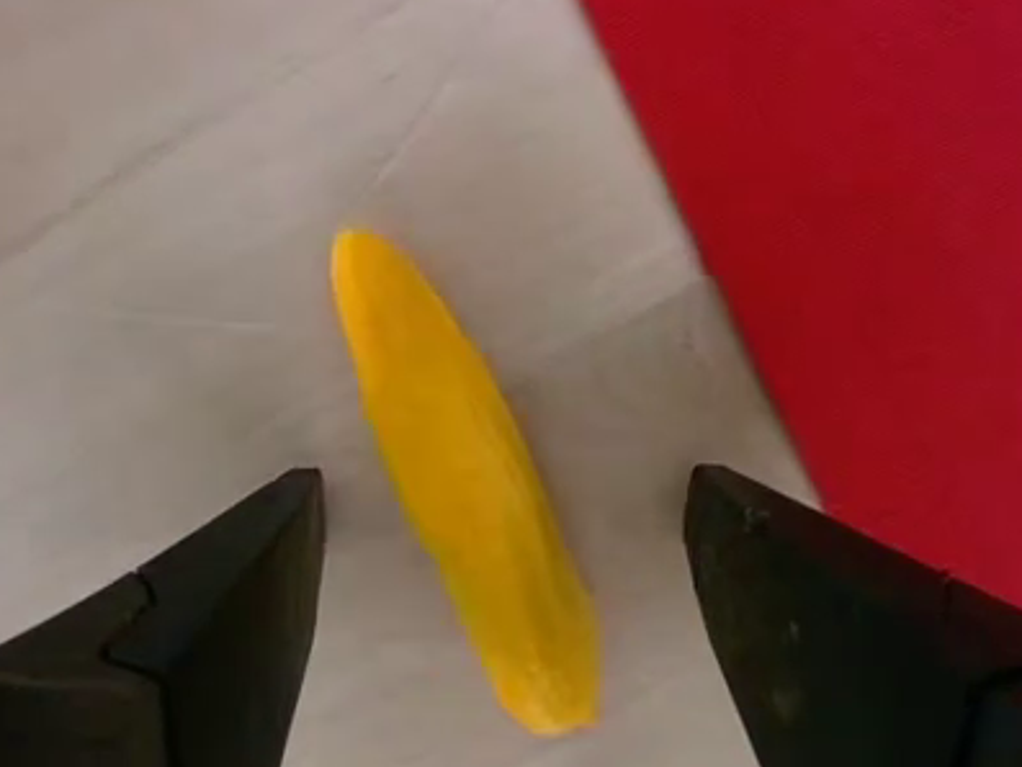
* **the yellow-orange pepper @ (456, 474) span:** 7 cm
